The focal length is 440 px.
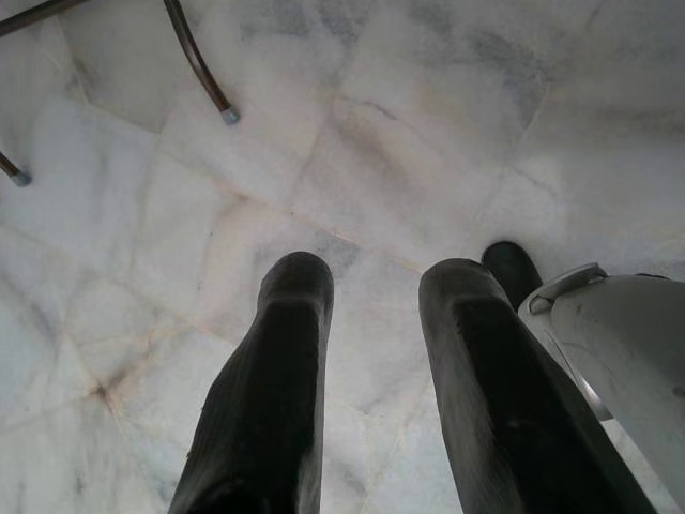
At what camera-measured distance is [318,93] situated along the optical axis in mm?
660

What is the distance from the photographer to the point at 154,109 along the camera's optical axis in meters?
0.740

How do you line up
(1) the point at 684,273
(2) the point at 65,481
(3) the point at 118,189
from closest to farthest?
1. (1) the point at 684,273
2. (3) the point at 118,189
3. (2) the point at 65,481

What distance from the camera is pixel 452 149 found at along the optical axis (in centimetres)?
61.1

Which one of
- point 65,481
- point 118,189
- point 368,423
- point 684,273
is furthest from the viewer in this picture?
point 65,481

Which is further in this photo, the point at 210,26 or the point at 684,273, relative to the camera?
the point at 210,26

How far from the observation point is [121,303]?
785 mm

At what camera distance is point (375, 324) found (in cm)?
66.1

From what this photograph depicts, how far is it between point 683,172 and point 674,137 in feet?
0.152

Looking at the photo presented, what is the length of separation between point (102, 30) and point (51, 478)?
87.0cm

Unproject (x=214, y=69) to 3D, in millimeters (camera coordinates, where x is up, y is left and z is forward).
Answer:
(306, 209, 699)

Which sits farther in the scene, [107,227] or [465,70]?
[107,227]

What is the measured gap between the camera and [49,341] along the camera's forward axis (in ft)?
2.762

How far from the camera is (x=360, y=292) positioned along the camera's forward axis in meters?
0.661

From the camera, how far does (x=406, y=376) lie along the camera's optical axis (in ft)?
2.146

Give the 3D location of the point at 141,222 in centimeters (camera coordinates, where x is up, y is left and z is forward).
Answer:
(6.2, 35.4, 75.8)

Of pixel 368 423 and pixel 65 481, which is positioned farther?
pixel 65 481

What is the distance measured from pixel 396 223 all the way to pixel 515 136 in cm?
20.0

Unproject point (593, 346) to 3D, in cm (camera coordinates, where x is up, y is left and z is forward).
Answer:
(-4.6, -12.9, 22.2)

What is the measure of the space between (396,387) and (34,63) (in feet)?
2.948

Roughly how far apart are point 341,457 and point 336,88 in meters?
0.579

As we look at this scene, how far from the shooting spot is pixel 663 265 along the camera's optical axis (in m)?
0.552

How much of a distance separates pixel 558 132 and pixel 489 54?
0.472ft
